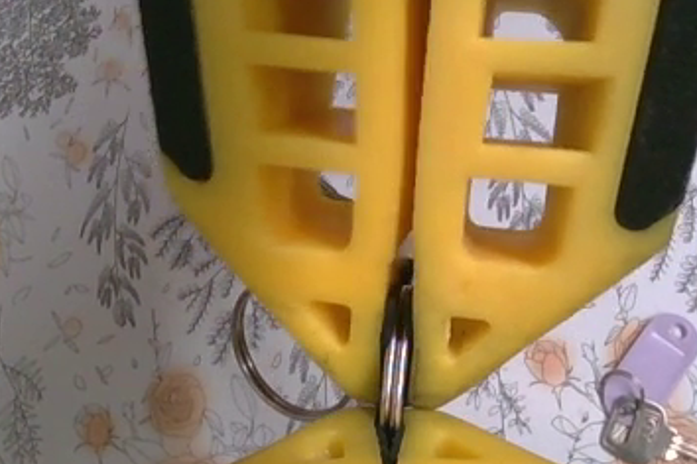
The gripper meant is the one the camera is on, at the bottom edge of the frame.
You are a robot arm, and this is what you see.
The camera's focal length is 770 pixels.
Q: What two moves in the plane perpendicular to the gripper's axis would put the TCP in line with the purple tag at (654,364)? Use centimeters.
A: Right by 11 cm; down by 13 cm
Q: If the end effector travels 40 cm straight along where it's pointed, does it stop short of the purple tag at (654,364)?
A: Nope
